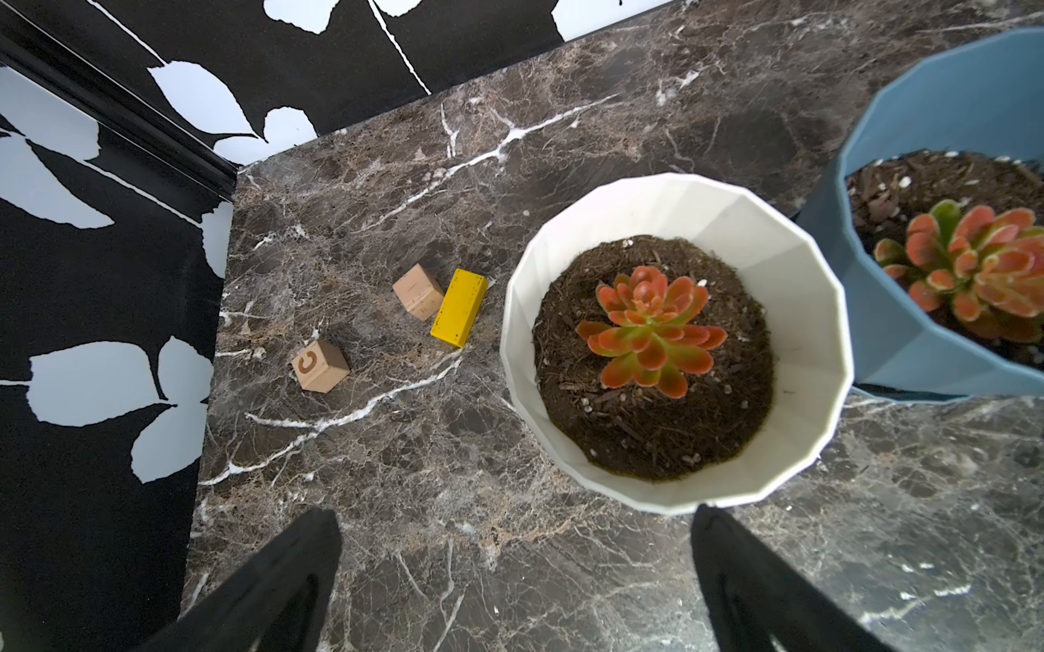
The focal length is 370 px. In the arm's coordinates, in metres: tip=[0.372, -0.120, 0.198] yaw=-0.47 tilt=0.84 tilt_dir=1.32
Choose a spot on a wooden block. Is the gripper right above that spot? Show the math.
Wooden block: pixel (321, 368)
Where the gripper would land: (576, 481)
Offset right in the image ≈ -0.206 m
Offset up in the image ≈ 0.083 m
Image right, in the arm's axes = (cos(yaw), sin(yaw)) = (cos(-0.47), sin(-0.47)) = (0.892, -0.453)
Image up, in the arm's axes = (-sin(yaw), cos(yaw)) = (0.453, 0.892)
Move = offset right · image right + offset up · image up = -0.206 · (0.892, -0.453) + 0.083 · (0.453, 0.892) = (-0.146, 0.167) m
Target = tip + move = (0.372, -0.120) + (-0.146, 0.167) = (0.226, 0.047) m
Distance to move = √((-0.146)² + 0.167²) = 0.222 m
Lined up (within 0.02 m)? 0.222 ≥ 0.02, so no
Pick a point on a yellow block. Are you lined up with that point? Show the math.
Yellow block: pixel (454, 320)
Where the gripper would land: (576, 481)
Offset right in the image ≈ -0.092 m
Offset up in the image ≈ 0.116 m
Image right, in the arm's axes = (cos(yaw), sin(yaw)) = (cos(-0.47), sin(-0.47)) = (0.892, -0.453)
Image up, in the arm's axes = (-sin(yaw), cos(yaw)) = (0.453, 0.892)
Move = offset right · image right + offset up · image up = -0.092 · (0.892, -0.453) + 0.116 · (0.453, 0.892) = (-0.030, 0.145) m
Target = tip + move = (0.372, -0.120) + (-0.030, 0.145) = (0.342, 0.025) m
Distance to move = √((-0.030)² + 0.145²) = 0.148 m
Lined up (within 0.02 m)? 0.148 ≥ 0.02, so no
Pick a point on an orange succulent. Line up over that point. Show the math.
Orange succulent: pixel (658, 347)
Where the gripper would land: (576, 481)
Offset right in the image ≈ 0.051 m
Offset up in the image ≈ 0.059 m
Image right, in the arm's axes = (cos(yaw), sin(yaw)) = (cos(-0.47), sin(-0.47)) = (0.892, -0.453)
Image up, in the arm's axes = (-sin(yaw), cos(yaw)) = (0.453, 0.892)
Move = offset right · image right + offset up · image up = 0.051 · (0.892, -0.453) + 0.059 · (0.453, 0.892) = (0.072, 0.030) m
Target = tip + move = (0.372, -0.120) + (0.072, 0.030) = (0.444, -0.090) m
Distance to move = √(0.072² + 0.030²) = 0.078 m
Lined up already (within 0.02 m)? 0.078 ≥ 0.02, so no
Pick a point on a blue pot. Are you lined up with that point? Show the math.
Blue pot: pixel (940, 102)
Where the gripper would land: (576, 481)
Offset right in the image ≈ 0.190 m
Offset up in the image ≈ 0.160 m
Image right, in the arm's axes = (cos(yaw), sin(yaw)) = (cos(-0.47), sin(-0.47)) = (0.892, -0.453)
Image up, in the arm's axes = (-sin(yaw), cos(yaw)) = (0.453, 0.892)
Move = offset right · image right + offset up · image up = 0.190 · (0.892, -0.453) + 0.160 · (0.453, 0.892) = (0.242, 0.057) m
Target = tip + move = (0.372, -0.120) + (0.242, 0.057) = (0.614, -0.063) m
Distance to move = √(0.242² + 0.057²) = 0.249 m
Lined up (within 0.02 m)? 0.249 ≥ 0.02, so no
